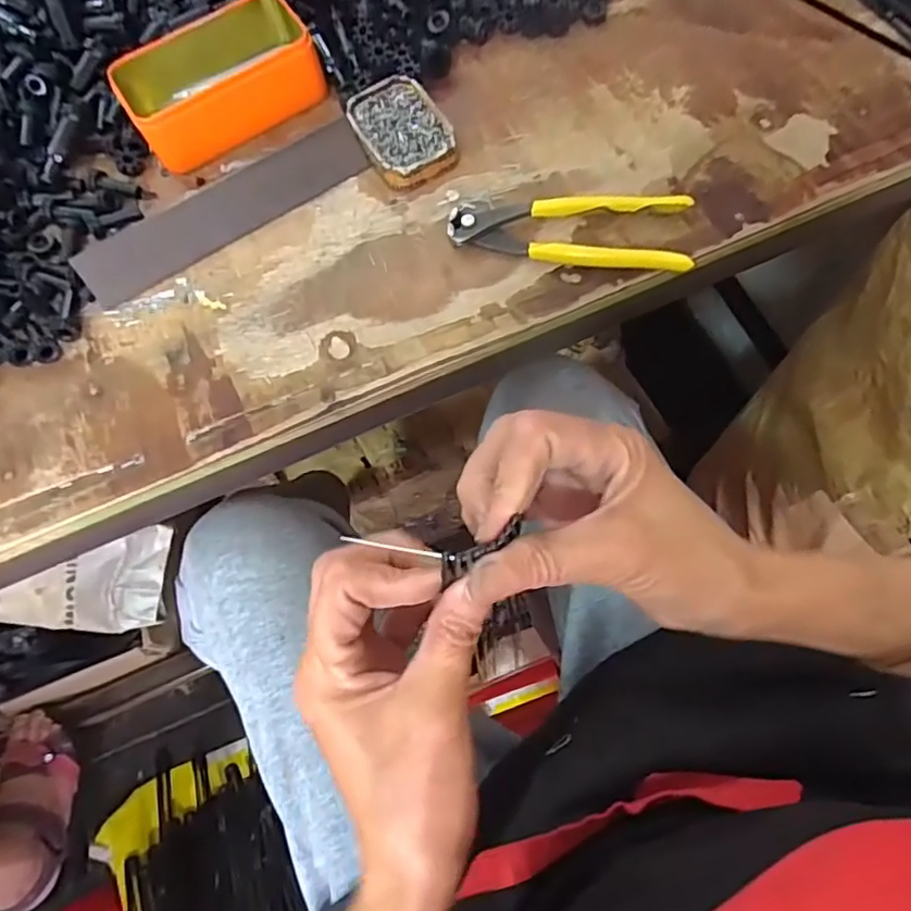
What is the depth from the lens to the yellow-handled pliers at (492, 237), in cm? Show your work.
Edge pixels: (452, 210), (688, 208)
Actual size across the view ≈ 16.3 cm
Size in pixels = √((688 − 452)² + (210 − 208)²) = 236 px
Focal length ≈ 630 px
Depth = focal length × actual size / size in pixels = 630 × 16.3 / 236 = 43.5 cm
